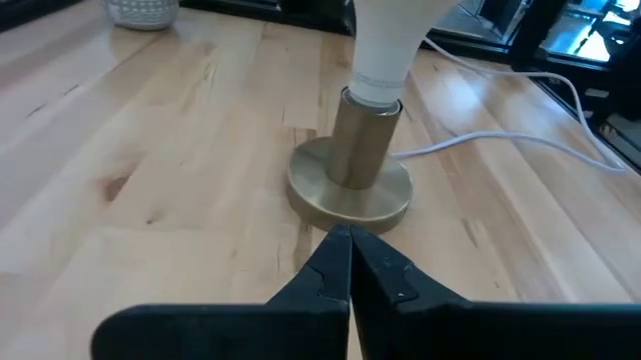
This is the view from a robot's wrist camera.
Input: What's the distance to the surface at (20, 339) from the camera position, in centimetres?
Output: approximately 13.7 centimetres
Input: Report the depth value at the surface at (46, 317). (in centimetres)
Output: approximately 14.6 centimetres
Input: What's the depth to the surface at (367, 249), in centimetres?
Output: approximately 8.4 centimetres
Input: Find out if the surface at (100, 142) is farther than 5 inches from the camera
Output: yes
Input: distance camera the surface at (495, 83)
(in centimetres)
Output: approximately 51.1 centimetres
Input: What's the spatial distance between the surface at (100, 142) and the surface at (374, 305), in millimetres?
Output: approximately 265 millimetres
